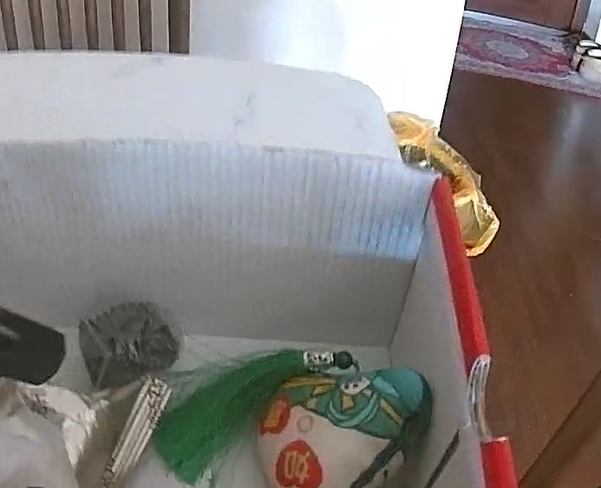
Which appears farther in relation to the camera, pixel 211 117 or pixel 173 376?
pixel 211 117

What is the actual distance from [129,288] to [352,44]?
1087mm

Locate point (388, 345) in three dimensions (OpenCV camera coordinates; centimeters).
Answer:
(4.5, 5.0, 32.3)

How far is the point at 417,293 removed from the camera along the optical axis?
0.911ft

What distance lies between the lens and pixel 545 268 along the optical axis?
159.9 centimetres

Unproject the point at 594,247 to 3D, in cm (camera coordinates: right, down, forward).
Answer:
(83.7, -1.9, 170.3)

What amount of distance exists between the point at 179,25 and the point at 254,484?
40.41 inches

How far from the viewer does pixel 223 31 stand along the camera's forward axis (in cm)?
125.4

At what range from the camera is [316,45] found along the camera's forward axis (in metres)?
1.281

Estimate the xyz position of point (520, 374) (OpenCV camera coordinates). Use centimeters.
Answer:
(48.4, 26.3, 132.5)

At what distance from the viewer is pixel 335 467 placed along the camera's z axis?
8.82 inches

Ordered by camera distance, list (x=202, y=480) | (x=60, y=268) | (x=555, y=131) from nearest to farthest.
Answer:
(x=202, y=480) < (x=60, y=268) < (x=555, y=131)

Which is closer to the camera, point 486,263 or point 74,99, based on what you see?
point 74,99

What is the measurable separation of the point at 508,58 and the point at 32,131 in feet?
7.878

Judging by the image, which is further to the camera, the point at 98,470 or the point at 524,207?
the point at 524,207

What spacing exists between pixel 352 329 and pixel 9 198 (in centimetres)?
17.3

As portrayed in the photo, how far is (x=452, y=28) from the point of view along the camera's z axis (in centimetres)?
125.7

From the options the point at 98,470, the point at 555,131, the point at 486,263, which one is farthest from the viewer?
the point at 555,131

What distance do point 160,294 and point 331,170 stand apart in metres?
0.105

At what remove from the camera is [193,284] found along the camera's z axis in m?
0.299

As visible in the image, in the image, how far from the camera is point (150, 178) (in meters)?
0.262

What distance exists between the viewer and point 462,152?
1.947 m

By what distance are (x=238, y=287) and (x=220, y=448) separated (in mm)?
75
